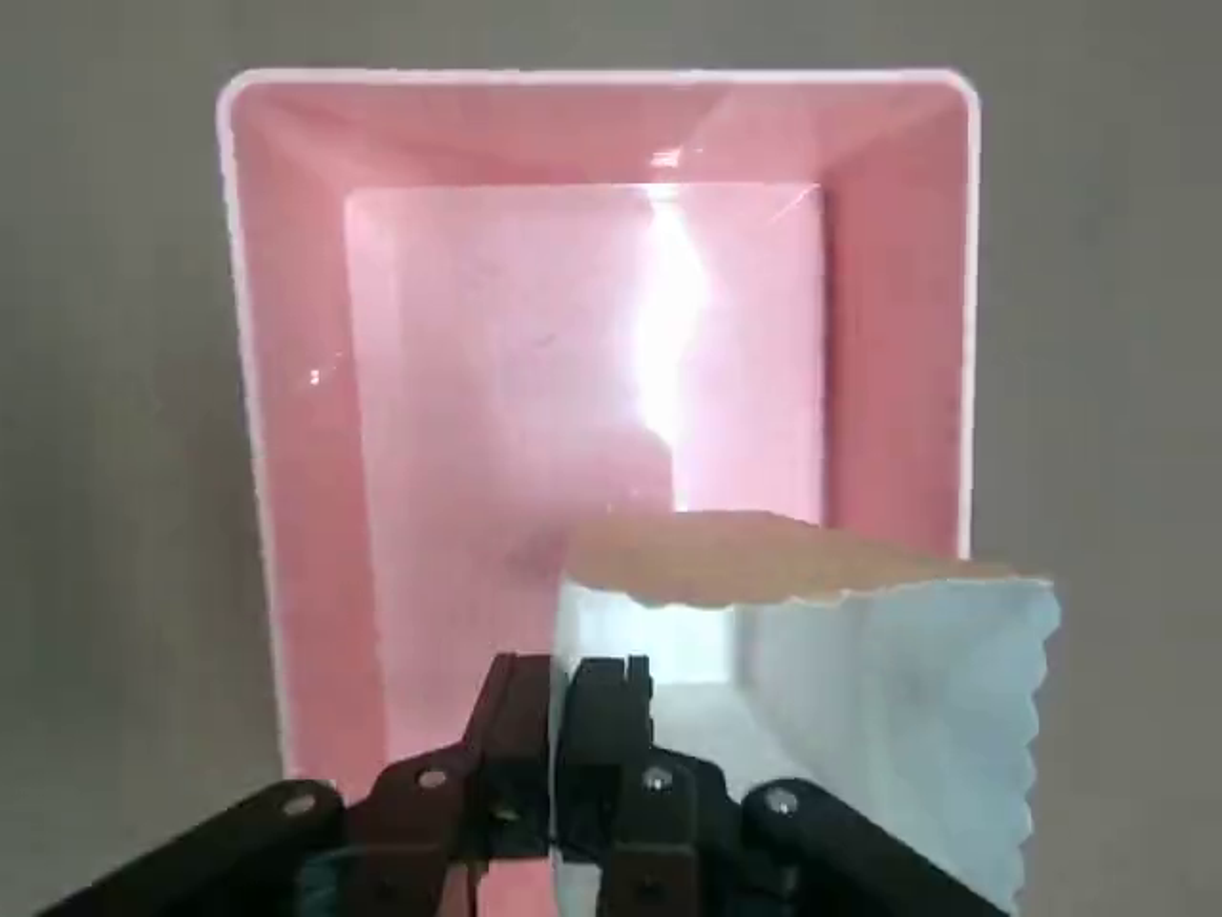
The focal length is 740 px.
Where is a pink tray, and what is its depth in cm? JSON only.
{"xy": [541, 300], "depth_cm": 33.0}
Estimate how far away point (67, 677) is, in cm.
32.8
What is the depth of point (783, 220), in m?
0.34
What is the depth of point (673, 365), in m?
0.34
